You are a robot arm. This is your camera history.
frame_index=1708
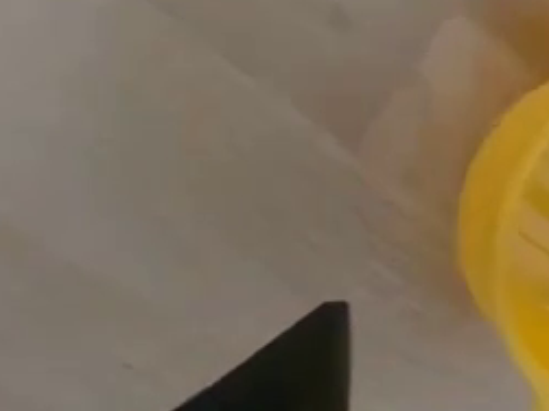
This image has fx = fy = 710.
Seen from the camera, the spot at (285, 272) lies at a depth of 0.130 meters.
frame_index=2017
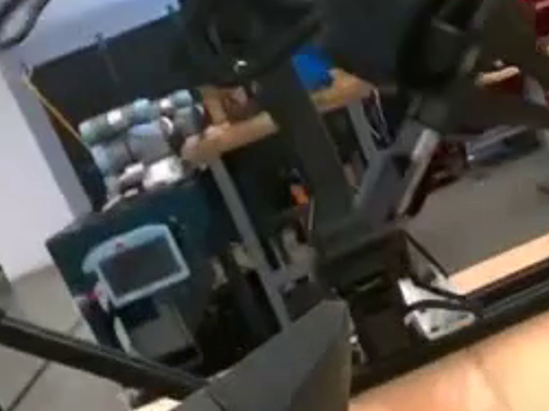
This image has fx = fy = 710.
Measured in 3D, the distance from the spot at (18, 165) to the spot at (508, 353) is 4.745 meters.
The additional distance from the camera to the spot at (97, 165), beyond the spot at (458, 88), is 2.389 meters.
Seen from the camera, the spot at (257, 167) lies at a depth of 2.891 meters.
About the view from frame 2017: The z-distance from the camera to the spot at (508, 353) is 0.587 meters.
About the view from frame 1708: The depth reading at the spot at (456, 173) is 0.129 meters.
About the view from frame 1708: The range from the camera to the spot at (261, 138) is 0.123 meters.
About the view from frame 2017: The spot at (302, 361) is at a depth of 0.083 meters.
